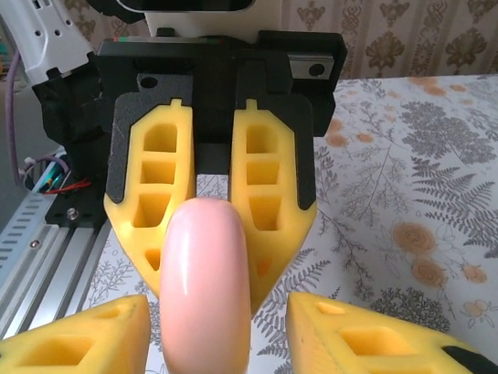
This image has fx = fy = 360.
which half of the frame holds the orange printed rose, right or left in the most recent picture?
Right

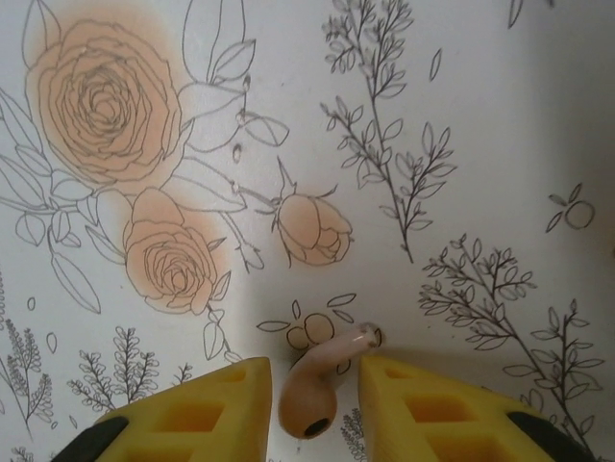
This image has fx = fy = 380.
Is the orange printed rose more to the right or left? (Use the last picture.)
Left

